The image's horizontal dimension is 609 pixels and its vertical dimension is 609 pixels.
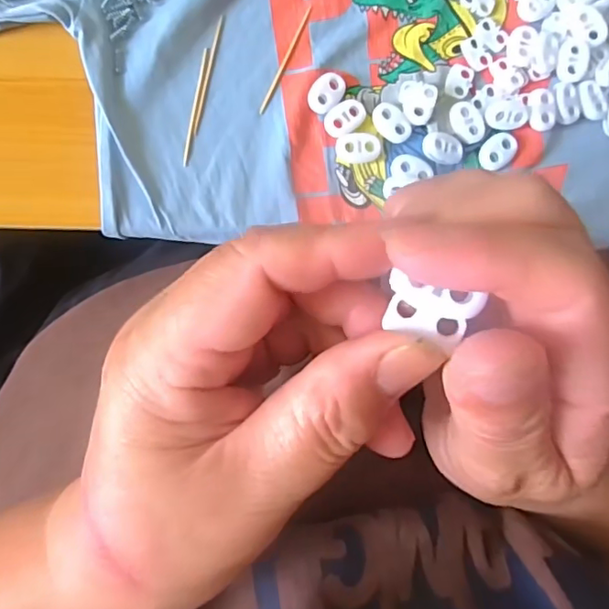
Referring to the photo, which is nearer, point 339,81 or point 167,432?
point 167,432

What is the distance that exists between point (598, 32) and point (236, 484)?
295 millimetres

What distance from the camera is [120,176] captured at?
9.77 inches

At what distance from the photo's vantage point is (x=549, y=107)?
0.934 feet

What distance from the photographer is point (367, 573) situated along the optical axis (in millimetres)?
182

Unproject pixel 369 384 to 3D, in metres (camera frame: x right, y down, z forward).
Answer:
(0.014, 0.017, 0.134)

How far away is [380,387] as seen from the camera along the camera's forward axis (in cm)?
13.6

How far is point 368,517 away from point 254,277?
0.101 meters

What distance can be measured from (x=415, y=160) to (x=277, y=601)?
19.7cm

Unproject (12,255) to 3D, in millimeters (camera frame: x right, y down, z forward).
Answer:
(-162, -28, 290)

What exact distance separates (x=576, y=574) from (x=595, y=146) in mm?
214

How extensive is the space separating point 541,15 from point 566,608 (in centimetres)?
26.9

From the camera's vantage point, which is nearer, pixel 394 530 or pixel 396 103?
pixel 394 530

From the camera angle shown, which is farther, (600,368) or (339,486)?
(339,486)

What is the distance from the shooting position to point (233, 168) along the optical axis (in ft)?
0.860

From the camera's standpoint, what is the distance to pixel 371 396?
13.5 centimetres

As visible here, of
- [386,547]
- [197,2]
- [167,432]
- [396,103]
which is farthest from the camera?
[396,103]

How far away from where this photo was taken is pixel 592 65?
291 millimetres

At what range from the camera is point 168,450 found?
0.434ft

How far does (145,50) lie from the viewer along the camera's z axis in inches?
9.69

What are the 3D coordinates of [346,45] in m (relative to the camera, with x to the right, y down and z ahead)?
(0.021, -0.134, 0.268)

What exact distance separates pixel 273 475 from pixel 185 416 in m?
0.025

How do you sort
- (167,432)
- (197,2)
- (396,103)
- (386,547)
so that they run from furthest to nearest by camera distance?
(396,103)
(197,2)
(386,547)
(167,432)
